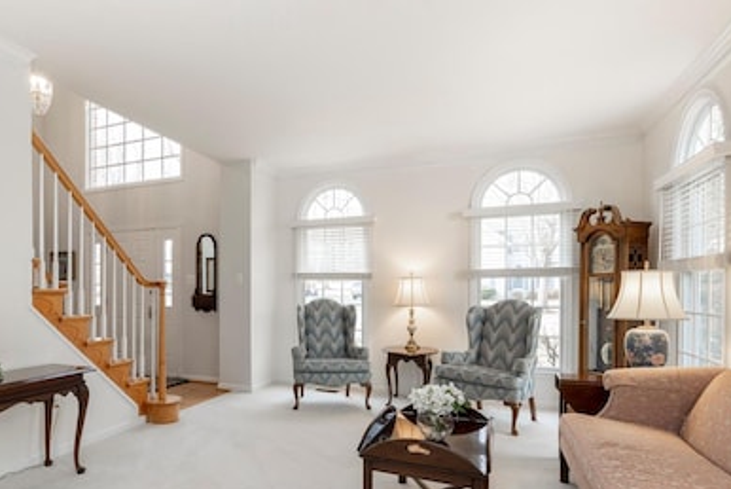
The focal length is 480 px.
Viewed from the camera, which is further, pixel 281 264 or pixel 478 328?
pixel 281 264

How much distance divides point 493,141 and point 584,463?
360cm

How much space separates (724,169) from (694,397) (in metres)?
1.41

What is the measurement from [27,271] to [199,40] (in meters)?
1.90

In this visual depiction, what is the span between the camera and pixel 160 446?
129 inches

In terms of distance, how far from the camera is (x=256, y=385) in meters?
5.42

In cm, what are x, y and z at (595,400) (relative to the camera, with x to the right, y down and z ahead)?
(141, 102, 332)

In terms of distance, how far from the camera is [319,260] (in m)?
6.01

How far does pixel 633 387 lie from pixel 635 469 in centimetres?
88

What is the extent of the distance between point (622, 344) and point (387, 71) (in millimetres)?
2831

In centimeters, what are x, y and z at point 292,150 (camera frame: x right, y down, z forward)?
(-84, -99, 530)

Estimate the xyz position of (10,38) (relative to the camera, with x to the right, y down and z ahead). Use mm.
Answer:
(-2210, -1280, 2766)

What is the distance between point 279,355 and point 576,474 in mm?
4087

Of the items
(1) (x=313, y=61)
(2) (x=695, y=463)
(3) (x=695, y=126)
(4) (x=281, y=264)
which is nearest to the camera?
(2) (x=695, y=463)

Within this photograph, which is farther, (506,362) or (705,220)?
(506,362)

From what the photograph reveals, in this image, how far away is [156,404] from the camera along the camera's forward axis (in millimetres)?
3832

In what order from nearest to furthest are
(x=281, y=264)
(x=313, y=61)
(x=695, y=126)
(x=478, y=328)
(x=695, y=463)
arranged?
(x=695, y=463) < (x=313, y=61) < (x=695, y=126) < (x=478, y=328) < (x=281, y=264)

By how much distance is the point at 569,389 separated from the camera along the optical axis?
3.35 metres

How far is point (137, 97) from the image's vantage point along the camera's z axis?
3639 mm

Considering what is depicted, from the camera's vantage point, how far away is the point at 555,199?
5.43m

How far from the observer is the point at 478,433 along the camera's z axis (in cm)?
265

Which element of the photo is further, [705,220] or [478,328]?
[478,328]

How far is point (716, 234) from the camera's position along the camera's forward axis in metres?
3.58
